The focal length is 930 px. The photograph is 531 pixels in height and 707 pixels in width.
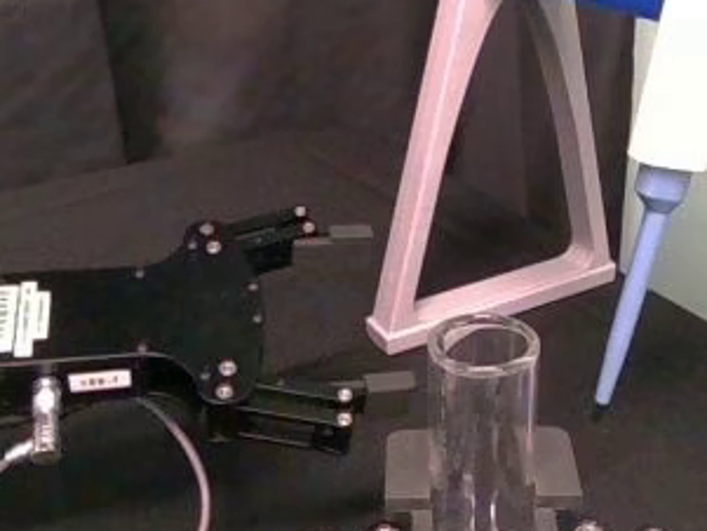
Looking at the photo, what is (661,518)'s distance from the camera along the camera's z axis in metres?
0.412

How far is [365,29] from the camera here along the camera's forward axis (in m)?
0.821

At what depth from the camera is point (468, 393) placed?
14.1 centimetres

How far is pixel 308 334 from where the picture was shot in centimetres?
54.0

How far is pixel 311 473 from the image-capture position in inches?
17.34

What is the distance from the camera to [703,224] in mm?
907

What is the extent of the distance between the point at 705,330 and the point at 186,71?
0.468 metres

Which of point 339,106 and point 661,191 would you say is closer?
point 661,191

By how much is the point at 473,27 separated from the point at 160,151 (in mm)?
408

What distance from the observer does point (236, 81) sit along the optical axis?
2.622ft

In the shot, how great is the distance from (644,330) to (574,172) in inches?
3.96

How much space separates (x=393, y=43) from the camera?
838 mm

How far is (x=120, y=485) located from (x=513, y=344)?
33.1 cm

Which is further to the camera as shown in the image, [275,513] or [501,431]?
[275,513]

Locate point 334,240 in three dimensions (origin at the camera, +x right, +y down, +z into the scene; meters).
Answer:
(-0.007, -0.011, 0.391)

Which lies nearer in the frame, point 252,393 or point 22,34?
point 252,393

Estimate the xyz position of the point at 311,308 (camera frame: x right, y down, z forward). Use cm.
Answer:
(-2.5, 2.5, 56.5)

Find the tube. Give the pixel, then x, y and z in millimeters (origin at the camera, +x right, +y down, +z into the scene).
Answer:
[485,428], at (20, 24, 142)
